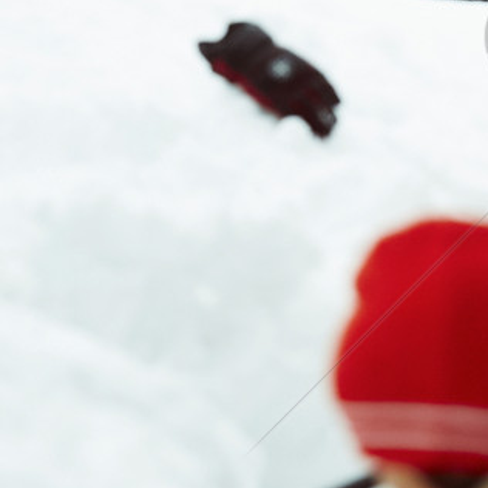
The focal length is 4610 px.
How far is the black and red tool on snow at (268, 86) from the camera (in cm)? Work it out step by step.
Endpoints: (199, 42), (328, 136)
Physical span ≈ 31.0 cm
Span in pixels = sqrt((328 - 199)^2 + (136 - 42)^2) = 160 px
Depth = focal length * physical span / span in pixels = 4610 * 31.0 / 160 = 893.2 cm
